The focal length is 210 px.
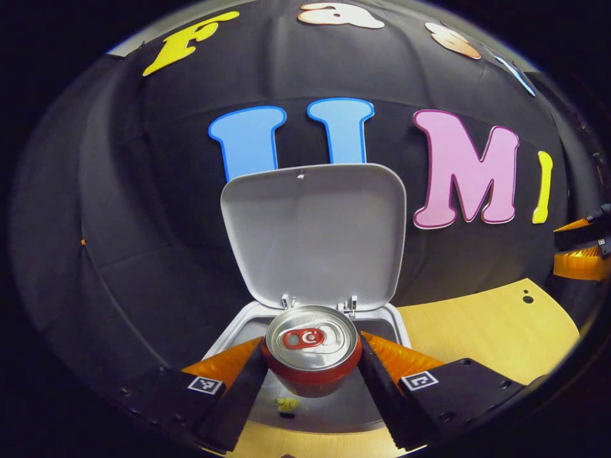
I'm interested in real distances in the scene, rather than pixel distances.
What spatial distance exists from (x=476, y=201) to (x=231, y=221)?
0.529 m

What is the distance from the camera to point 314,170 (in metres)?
0.183

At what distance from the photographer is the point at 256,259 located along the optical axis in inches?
9.58

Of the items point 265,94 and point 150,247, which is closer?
point 265,94

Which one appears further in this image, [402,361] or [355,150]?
[355,150]

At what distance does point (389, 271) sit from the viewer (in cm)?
22.0

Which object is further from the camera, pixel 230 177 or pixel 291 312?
pixel 230 177

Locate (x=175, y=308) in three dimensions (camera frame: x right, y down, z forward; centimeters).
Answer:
(-42.5, 28.9, 51.6)

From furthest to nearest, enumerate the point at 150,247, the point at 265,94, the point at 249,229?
the point at 150,247, the point at 265,94, the point at 249,229

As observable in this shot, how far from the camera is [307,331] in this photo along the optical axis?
10.1cm

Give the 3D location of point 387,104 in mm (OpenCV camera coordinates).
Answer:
(164, -293, 319)

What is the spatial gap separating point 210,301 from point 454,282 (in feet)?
2.536

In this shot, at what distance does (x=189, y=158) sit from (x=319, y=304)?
43.2 centimetres

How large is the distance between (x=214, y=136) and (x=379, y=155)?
0.347 metres

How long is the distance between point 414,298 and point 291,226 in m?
0.533

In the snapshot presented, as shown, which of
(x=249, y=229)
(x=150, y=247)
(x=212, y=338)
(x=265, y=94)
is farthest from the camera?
(x=212, y=338)

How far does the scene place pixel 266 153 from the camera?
1.240 ft

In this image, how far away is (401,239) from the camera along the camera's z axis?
0.659 feet

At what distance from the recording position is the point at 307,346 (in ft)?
0.308

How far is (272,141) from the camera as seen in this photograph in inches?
14.44

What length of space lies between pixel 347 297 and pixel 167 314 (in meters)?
0.606

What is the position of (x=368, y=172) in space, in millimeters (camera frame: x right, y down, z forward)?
(58, -59, 175)

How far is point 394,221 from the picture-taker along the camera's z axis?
193 millimetres
